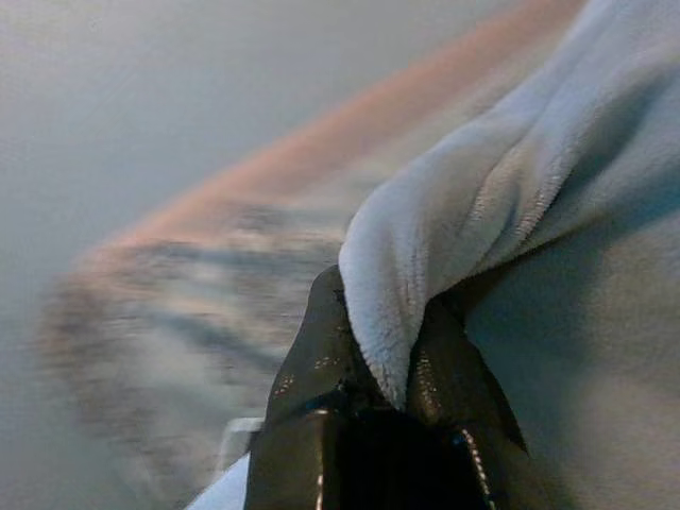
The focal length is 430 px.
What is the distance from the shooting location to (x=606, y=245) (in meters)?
0.083

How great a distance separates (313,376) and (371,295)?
1.4 cm

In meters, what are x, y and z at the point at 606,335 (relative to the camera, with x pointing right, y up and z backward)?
(0.050, -0.015, -0.082)

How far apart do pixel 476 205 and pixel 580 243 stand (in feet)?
0.084

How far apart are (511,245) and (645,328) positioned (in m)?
0.029

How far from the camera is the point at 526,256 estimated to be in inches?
3.40

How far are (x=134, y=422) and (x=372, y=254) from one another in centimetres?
57.0

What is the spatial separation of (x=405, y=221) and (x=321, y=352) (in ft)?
0.081

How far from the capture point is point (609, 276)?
8.3 cm

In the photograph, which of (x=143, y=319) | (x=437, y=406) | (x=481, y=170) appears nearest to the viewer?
(x=437, y=406)

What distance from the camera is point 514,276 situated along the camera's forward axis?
0.086 meters

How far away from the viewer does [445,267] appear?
7.2 cm

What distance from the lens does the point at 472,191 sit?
76mm

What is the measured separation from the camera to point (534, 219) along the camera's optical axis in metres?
0.079

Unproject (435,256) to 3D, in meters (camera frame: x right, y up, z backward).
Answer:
(0.015, 0.000, -0.070)

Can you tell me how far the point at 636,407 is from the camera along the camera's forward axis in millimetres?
77

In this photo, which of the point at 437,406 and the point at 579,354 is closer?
the point at 437,406

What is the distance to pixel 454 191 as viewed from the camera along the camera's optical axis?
76 mm

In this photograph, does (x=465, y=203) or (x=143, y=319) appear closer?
(x=465, y=203)

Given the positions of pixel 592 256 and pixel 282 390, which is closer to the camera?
pixel 282 390

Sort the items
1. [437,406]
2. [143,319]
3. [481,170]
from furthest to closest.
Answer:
[143,319] > [481,170] > [437,406]

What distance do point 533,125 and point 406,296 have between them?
0.047m

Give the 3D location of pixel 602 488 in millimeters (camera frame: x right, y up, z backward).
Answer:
(45, -39, -74)
